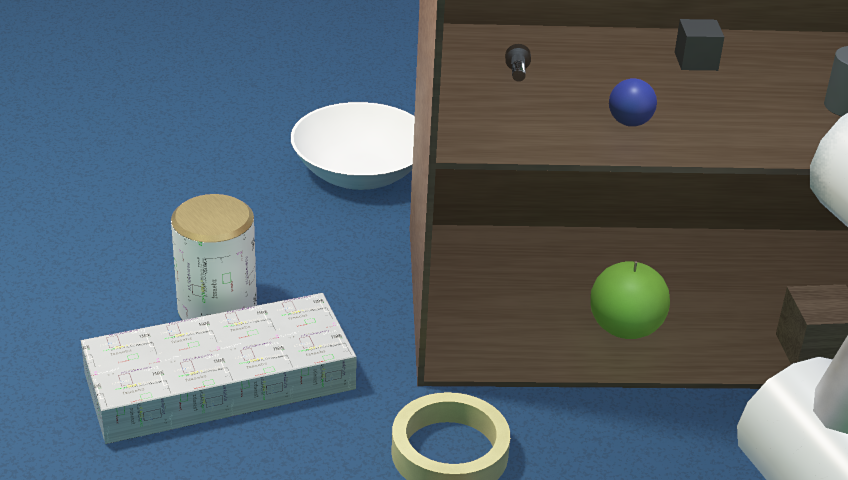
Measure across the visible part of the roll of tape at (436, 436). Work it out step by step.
Real span ≈ 9.8 cm
Edges: (392, 436), (509, 436)
Span in the image = 509 - 392 = 117 px
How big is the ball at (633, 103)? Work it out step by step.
Real span ≈ 3.9 cm
Edges: (633, 79), (633, 126)
Span in the image = 126 - 79 = 47 px
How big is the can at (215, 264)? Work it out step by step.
Real span ≈ 10.9 cm
Edges: (210, 194), (219, 312)
Span in the image = √((219 - 210)² + (312 - 194)²) = 118 px
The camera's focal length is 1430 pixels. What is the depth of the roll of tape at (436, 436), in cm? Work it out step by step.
Depth = focal length · real span / span in the image = 1430 · 9.8 / 117 = 119.8 cm
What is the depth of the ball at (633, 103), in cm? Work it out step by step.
Depth = focal length · real span / span in the image = 1430 · 3.9 / 47 = 118.7 cm
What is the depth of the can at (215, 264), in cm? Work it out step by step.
Depth = focal length · real span / span in the image = 1430 · 10.9 / 118 = 132.1 cm
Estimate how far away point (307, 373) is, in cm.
123.4
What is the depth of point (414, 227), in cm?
136.6
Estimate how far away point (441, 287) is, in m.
1.385
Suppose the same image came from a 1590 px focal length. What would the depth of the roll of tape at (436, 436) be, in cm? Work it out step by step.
Depth = focal length · real span / span in the image = 1590 · 9.8 / 117 = 133.2 cm
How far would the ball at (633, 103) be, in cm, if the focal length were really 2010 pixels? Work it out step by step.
Depth = focal length · real span / span in the image = 2010 · 3.9 / 47 = 166.8 cm
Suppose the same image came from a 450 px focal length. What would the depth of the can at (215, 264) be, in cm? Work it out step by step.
Depth = focal length · real span / span in the image = 450 · 10.9 / 118 = 41.6 cm
